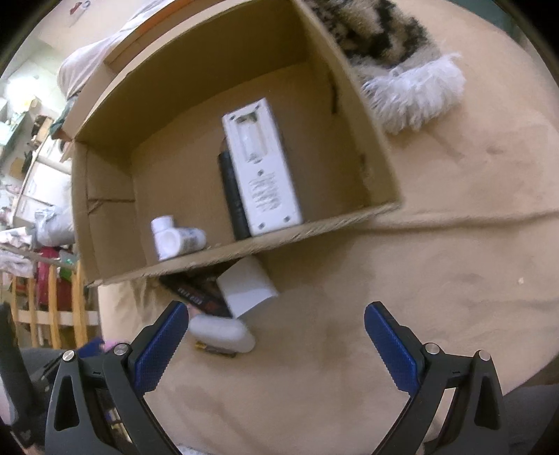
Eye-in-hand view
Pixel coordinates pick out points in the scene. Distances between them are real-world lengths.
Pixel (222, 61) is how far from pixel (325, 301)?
About 23.8 cm apart.
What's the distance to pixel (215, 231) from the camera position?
21.2 cm from the camera.
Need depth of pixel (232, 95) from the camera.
I'd estimate 19.4 cm.
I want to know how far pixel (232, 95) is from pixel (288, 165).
Straight line: 11.1 cm.
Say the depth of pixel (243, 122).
17.2 cm.
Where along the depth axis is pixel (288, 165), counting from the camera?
Roughly 18.8 cm.
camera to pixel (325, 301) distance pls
Depth: 16.4 cm.
